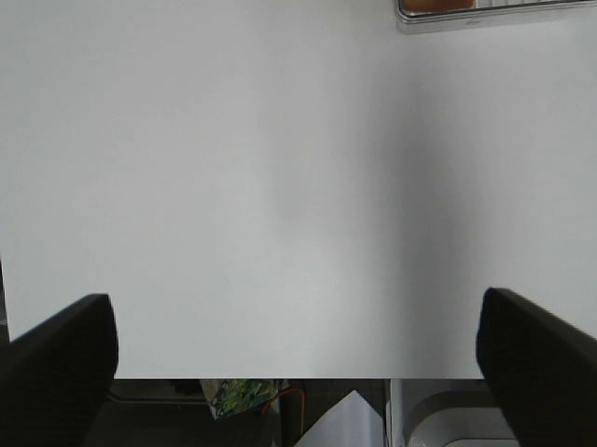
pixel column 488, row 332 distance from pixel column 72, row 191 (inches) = 14
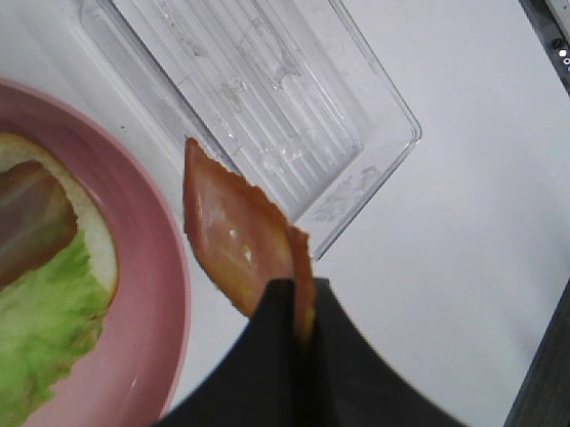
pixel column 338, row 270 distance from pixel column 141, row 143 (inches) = 6
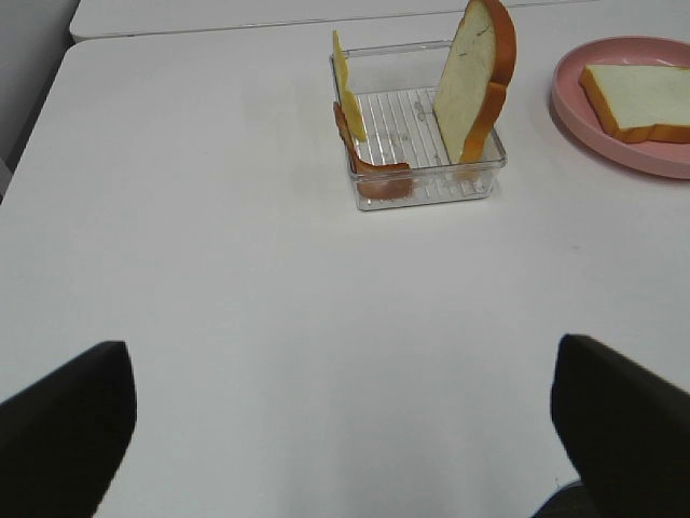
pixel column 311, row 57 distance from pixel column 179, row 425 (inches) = 18
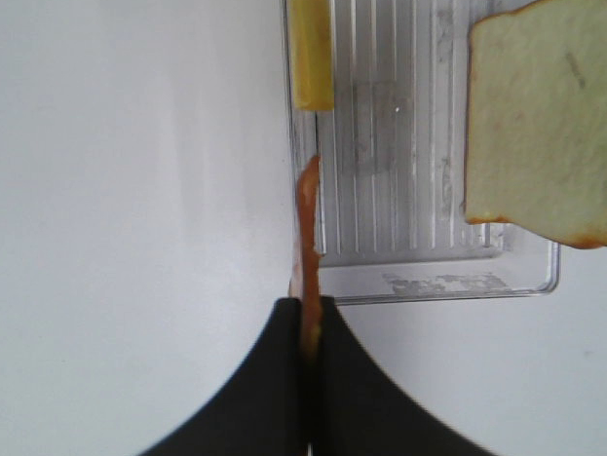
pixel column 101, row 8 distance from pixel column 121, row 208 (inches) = 4
